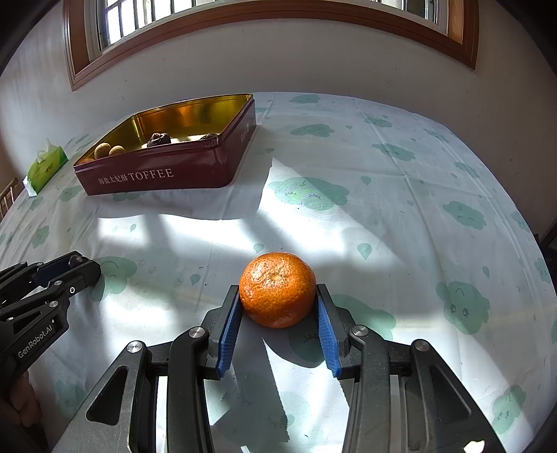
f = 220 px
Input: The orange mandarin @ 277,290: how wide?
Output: I'd put it at 3.9 centimeters.
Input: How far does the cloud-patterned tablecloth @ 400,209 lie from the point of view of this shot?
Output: About 17.5 centimeters from the camera.
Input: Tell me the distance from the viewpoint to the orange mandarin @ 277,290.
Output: Roughly 9.9 centimeters from the viewpoint.
